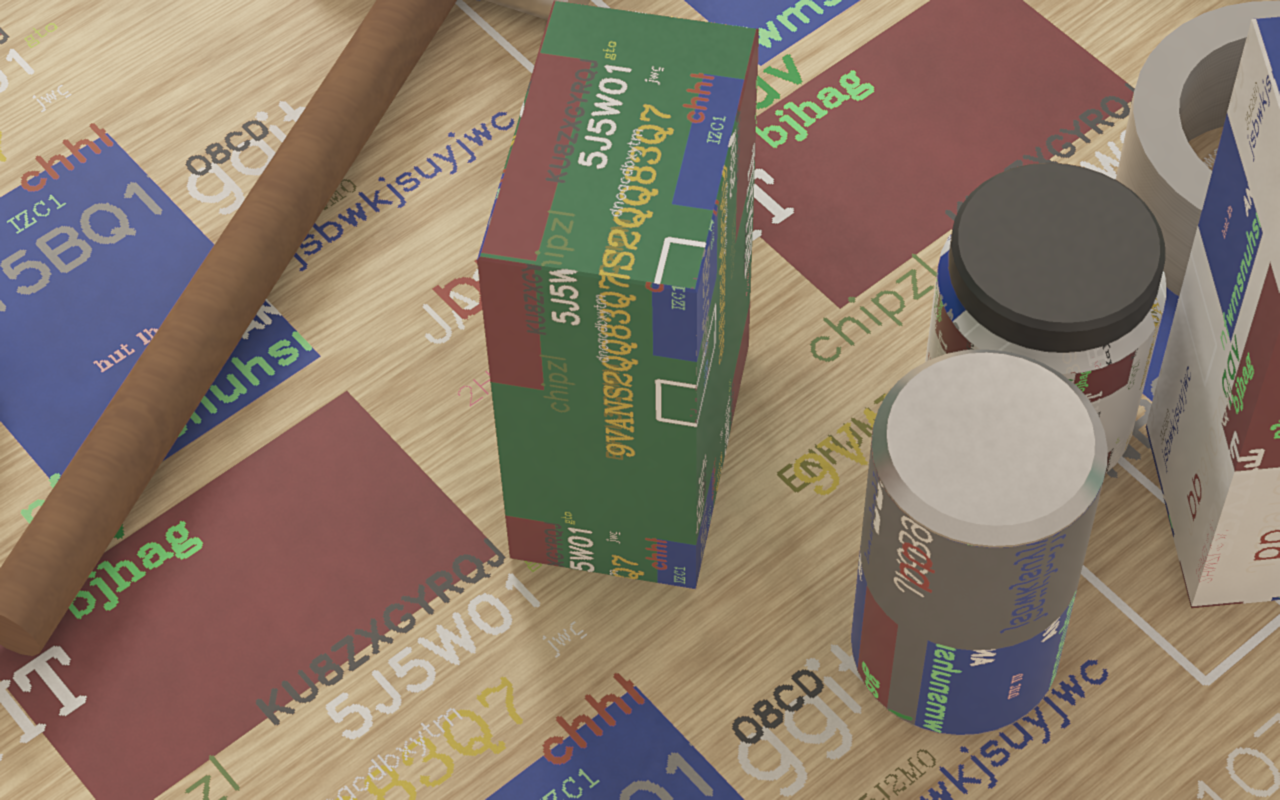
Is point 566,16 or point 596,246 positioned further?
point 566,16

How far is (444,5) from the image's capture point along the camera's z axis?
3.179ft

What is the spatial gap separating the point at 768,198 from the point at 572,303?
223mm

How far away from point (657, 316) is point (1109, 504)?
211 millimetres

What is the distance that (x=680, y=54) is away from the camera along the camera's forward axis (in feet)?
2.492

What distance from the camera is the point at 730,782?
806 millimetres

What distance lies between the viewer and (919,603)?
2.468 ft

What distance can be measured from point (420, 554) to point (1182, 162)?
0.942 ft

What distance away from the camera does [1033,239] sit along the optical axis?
2.629 feet

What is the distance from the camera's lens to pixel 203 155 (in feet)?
3.120

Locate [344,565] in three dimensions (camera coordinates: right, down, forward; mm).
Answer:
(-96, 54, 852)

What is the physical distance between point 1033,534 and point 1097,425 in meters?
0.041

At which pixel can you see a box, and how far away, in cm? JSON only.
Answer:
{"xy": [622, 289], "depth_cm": 71.7}

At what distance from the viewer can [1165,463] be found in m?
0.854

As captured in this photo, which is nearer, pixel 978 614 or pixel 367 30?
pixel 978 614

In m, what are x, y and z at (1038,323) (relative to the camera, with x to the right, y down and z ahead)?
(0.120, -0.023, 0.785)

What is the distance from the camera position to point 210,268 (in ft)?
2.922

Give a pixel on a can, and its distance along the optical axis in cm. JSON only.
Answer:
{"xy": [973, 538], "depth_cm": 71.5}

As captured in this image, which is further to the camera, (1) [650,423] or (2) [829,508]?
(2) [829,508]
